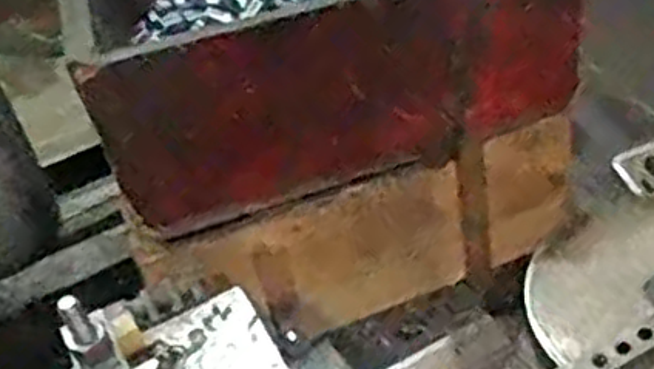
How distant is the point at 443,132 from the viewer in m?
0.701

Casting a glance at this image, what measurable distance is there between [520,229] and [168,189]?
30.7 cm

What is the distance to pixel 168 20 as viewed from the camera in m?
0.761

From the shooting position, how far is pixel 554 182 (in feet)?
2.506

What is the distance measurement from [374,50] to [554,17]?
136 millimetres

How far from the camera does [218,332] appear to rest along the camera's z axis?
0.575 meters

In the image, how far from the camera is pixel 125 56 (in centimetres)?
59.5

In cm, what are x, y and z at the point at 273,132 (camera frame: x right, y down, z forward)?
(-3.6, -3.7, 65.0)

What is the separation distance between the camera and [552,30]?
25.78 inches

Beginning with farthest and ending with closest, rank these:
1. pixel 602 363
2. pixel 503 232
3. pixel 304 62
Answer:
pixel 503 232 → pixel 304 62 → pixel 602 363

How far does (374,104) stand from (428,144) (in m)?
0.065

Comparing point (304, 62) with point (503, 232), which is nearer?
point (304, 62)

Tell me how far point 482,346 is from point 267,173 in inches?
7.71

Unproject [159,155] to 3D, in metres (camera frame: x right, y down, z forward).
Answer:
(-0.113, -0.021, 0.644)

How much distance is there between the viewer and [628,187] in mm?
833

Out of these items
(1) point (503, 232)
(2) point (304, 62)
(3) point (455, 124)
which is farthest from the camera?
(1) point (503, 232)

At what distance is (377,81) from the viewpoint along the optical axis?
2.137 feet

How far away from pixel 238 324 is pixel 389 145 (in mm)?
193

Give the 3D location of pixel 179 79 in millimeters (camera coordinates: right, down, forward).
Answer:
(-96, -70, 617)

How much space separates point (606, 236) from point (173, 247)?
12.45 inches

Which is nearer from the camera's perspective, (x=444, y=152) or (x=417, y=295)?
(x=444, y=152)

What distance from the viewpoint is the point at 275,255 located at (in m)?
0.709

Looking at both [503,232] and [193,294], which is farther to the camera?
[503,232]
